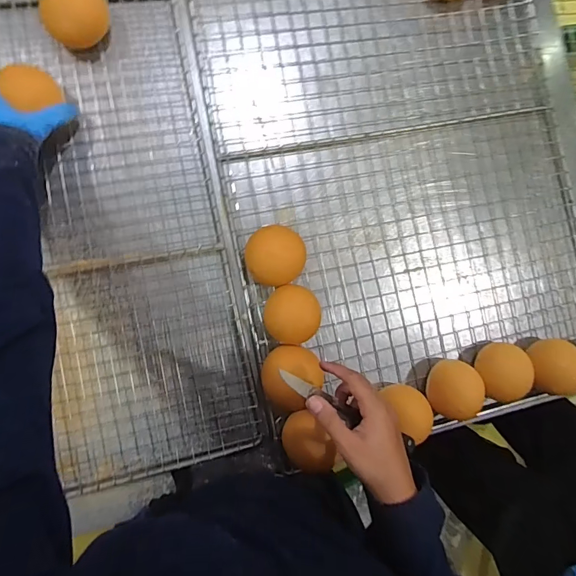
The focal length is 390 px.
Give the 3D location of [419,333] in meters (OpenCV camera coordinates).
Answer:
(0.190, 0.064, 0.575)

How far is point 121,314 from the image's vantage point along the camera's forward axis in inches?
19.65

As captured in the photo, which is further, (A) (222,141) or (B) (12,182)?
(A) (222,141)

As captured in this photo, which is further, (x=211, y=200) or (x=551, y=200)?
(x=551, y=200)

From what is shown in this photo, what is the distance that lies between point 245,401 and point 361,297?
214 millimetres

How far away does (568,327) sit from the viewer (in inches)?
24.45

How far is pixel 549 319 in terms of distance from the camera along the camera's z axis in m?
0.61

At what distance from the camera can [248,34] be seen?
0.53 m

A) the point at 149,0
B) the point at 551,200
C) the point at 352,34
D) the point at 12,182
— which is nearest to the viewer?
the point at 12,182

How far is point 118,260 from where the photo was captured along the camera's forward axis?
495mm

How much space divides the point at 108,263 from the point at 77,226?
63 millimetres

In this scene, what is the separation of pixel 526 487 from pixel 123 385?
28.20 inches

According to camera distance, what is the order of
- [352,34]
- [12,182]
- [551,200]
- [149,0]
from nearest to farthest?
[12,182], [149,0], [352,34], [551,200]

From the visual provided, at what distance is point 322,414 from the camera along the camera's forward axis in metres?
0.37

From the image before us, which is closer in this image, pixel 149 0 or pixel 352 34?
pixel 149 0

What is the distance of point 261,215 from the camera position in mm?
533

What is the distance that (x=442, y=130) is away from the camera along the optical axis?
584 mm

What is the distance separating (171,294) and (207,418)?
0.17m

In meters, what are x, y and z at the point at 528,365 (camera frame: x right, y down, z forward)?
(0.334, 0.105, 0.559)

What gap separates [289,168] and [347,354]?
0.27 m

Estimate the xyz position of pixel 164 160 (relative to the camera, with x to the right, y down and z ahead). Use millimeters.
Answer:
(-167, -173, 507)

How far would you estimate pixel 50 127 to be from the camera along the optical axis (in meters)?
0.45

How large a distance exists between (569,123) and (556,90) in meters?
0.06
